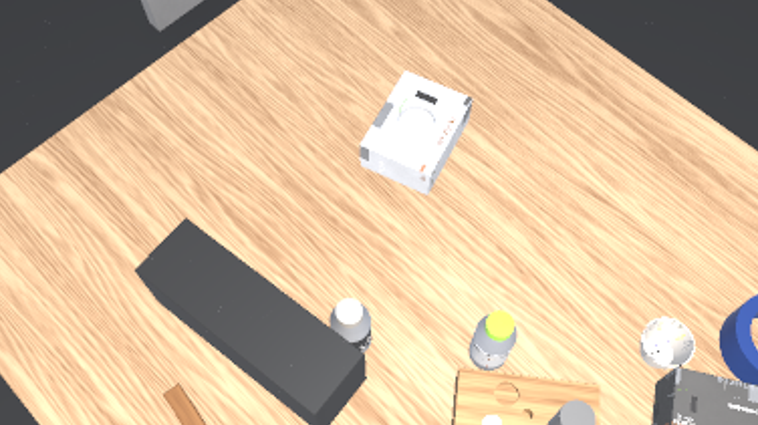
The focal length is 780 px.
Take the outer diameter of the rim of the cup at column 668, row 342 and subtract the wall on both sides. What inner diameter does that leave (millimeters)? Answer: 55
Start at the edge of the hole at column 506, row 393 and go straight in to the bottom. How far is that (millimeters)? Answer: 6
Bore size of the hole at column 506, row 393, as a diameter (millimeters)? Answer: 27
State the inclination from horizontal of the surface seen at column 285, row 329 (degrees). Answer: 0
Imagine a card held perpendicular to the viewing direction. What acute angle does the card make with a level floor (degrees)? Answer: 26
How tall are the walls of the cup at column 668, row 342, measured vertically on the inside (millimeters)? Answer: 39
